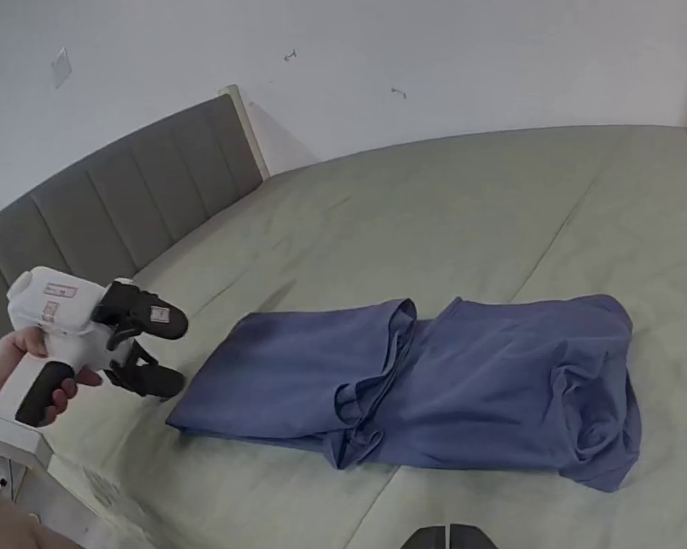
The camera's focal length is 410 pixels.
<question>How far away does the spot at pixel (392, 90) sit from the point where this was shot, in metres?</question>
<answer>1.231 metres</answer>
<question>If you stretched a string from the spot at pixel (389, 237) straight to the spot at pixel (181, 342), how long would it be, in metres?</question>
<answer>0.343 metres</answer>
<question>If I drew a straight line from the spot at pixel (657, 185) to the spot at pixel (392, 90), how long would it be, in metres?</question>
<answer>0.888 metres</answer>
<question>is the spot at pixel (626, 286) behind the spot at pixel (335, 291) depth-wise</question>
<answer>No</answer>
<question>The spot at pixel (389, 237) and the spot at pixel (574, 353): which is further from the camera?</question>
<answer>The spot at pixel (389, 237)</answer>
